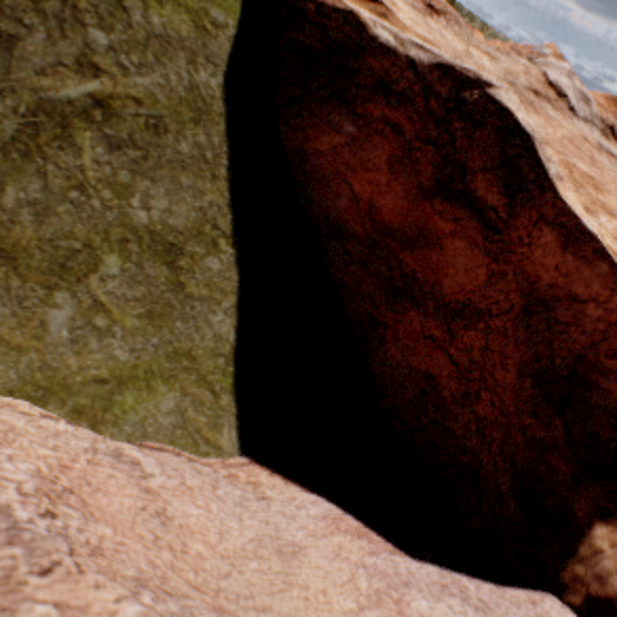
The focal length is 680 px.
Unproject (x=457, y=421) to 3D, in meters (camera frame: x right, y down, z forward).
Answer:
(4.41, 3.23, 19.22)

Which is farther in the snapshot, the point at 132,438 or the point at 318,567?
the point at 132,438

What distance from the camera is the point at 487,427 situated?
1871 centimetres

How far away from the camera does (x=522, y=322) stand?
18.8 metres

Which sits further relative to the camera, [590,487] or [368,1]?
[368,1]

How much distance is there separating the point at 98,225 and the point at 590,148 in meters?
20.1

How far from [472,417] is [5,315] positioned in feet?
38.6

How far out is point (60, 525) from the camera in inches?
500

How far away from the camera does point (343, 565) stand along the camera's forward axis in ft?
50.7

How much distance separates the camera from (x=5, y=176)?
1721 centimetres

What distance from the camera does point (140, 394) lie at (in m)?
16.9

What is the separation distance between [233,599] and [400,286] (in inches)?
412

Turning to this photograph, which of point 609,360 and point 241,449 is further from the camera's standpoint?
point 609,360

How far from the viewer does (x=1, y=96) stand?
700 inches

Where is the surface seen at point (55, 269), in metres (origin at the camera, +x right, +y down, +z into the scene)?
(-5.58, -0.98, 17.09)

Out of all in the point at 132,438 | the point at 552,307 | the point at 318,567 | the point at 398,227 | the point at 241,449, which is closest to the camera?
the point at 318,567

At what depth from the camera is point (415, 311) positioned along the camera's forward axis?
20512 mm

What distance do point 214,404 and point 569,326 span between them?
10124 millimetres

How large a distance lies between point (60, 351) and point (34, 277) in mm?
1833

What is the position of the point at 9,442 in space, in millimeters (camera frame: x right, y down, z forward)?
(-5238, 2391, 13923)

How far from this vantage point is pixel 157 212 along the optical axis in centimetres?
1892

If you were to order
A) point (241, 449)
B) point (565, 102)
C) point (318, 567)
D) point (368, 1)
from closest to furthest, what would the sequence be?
point (318, 567), point (241, 449), point (368, 1), point (565, 102)

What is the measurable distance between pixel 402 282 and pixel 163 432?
27.1 ft
